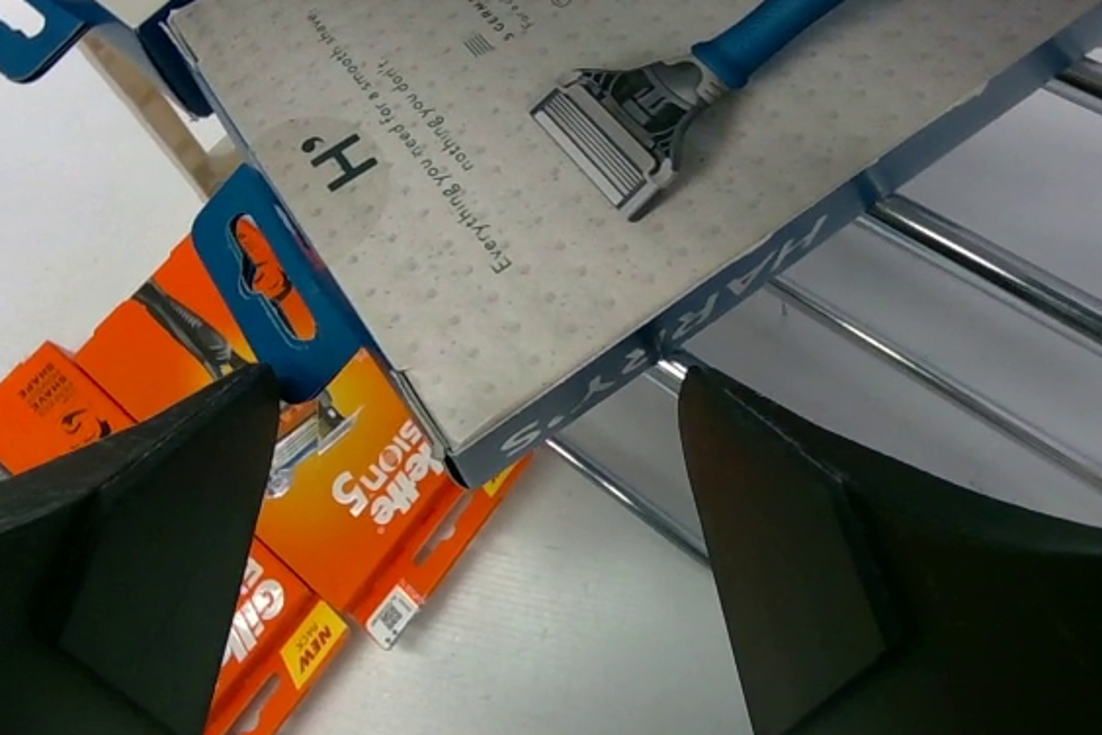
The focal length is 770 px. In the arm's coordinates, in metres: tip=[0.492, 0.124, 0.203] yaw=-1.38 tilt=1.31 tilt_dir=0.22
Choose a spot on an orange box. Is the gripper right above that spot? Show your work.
Orange box: pixel (368, 518)
Spot straight below the gripper: (463, 369)
Gap right in the picture ≈ -0.061 m
Gap up in the picture ≈ -0.004 m
Picture right, in the arm's axes = (cos(yaw), sin(yaw)) = (cos(-1.38), sin(-1.38)) = (0.190, -0.982)
Picture up, in the arm's axes = (-sin(yaw), cos(yaw)) = (0.982, 0.190)
Move = gap right × picture right + gap up × picture up = -0.061 × (0.190, -0.982) + (-0.004) × (0.982, 0.190) = (-0.016, 0.059) m
Goal = tip + move = (0.492, 0.124) + (-0.016, 0.059) = (0.476, 0.183) m
Distance to move = √((-0.016)² + 0.059²) = 0.061 m
Lined up (within 0.02 m)? 0.061 ≥ 0.02, so no
